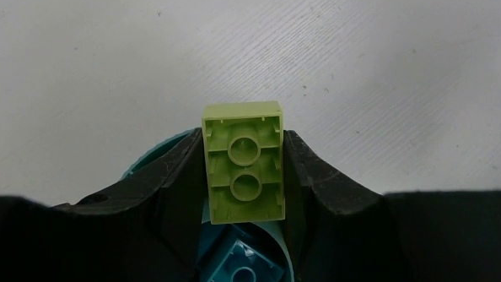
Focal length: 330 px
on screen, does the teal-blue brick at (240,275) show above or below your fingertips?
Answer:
below
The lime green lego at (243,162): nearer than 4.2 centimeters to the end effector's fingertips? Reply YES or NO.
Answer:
YES
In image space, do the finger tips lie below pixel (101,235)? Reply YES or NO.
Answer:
NO
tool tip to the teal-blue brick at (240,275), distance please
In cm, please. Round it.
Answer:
8 centimeters
